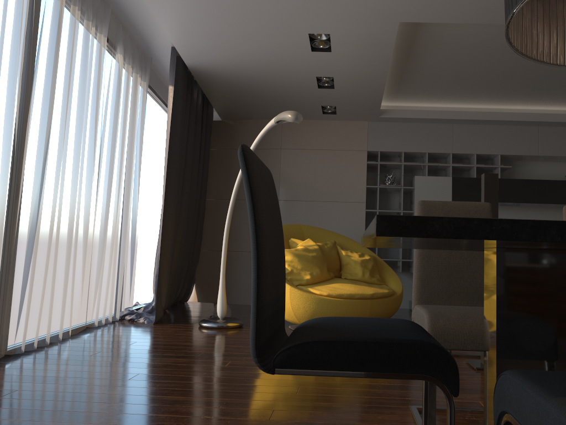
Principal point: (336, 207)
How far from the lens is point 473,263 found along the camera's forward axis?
2235mm

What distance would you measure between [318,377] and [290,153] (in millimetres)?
4178

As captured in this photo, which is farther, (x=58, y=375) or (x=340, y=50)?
(x=340, y=50)

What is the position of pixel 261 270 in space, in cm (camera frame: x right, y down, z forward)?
(-18, 15, 120)

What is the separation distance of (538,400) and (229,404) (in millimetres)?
1767

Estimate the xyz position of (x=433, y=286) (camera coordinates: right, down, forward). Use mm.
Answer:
(444, 360, 2225)

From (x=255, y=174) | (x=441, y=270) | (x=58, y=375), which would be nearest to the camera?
(x=255, y=174)

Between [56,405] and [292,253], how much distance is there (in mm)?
2427

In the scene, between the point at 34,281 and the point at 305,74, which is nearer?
the point at 34,281

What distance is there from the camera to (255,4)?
11.7 ft

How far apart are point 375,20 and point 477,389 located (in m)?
2.72

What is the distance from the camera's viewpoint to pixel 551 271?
132 centimetres

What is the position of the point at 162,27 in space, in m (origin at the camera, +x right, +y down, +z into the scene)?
(-1.58, -1.63, 4.42)

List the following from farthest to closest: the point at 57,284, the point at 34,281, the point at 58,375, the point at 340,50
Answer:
the point at 340,50, the point at 57,284, the point at 34,281, the point at 58,375

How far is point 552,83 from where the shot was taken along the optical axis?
5.47 meters

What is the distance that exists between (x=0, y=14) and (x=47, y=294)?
177 cm

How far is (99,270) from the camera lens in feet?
13.3

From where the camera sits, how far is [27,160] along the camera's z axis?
3049mm

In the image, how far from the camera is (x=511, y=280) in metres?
1.32

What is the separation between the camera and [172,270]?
541cm

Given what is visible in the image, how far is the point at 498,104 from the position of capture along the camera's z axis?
246 inches

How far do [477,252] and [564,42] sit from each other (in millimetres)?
982

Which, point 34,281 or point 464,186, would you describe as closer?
point 34,281
